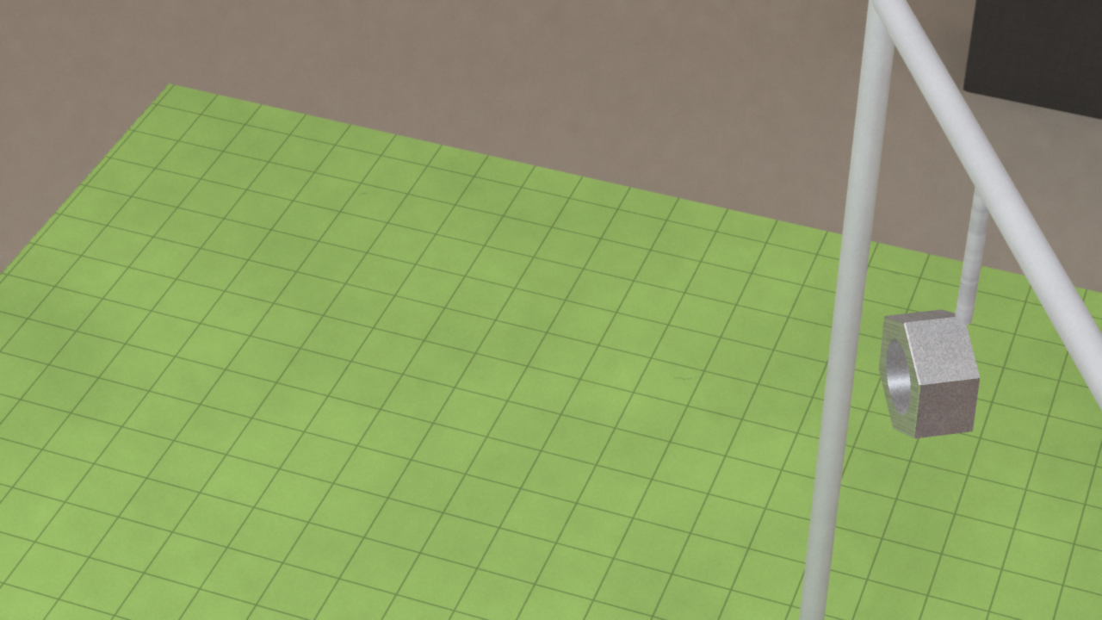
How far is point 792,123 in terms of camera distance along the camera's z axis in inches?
92.92

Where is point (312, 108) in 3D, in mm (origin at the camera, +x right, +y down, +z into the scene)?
(-240, -203, 2372)

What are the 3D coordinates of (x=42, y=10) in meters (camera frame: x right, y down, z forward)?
(-0.541, -0.318, 2.507)

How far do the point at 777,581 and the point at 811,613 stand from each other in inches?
5.08

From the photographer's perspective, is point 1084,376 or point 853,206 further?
point 853,206

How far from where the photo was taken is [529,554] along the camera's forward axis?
804 mm

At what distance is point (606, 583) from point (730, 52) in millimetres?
1711

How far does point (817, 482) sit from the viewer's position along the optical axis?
637mm

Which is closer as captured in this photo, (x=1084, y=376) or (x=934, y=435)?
(x=1084, y=376)

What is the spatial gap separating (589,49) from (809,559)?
6.030ft

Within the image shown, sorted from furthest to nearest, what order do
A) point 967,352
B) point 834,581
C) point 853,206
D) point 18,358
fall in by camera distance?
point 18,358, point 834,581, point 853,206, point 967,352

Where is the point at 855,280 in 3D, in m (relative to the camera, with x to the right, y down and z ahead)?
(0.076, -0.007, 0.590)

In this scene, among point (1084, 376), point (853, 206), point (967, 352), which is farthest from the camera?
point (853, 206)

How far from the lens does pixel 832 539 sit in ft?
2.131

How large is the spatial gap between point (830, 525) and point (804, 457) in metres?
0.199

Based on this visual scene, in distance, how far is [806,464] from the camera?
0.841 meters

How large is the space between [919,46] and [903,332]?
64 millimetres

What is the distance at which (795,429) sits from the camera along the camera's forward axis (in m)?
0.855

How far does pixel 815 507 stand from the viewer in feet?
2.107

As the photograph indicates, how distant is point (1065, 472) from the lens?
0.839 m

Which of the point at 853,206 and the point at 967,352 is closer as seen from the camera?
the point at 967,352

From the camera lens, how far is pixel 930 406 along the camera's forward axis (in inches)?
20.05

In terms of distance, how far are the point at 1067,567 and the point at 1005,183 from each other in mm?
352
